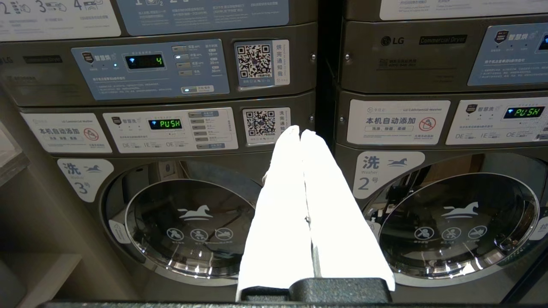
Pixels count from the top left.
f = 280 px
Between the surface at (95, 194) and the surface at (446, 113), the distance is 33.7in.
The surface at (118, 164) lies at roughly 26.3in from the camera.
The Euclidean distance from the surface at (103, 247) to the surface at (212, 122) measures 25.7in.
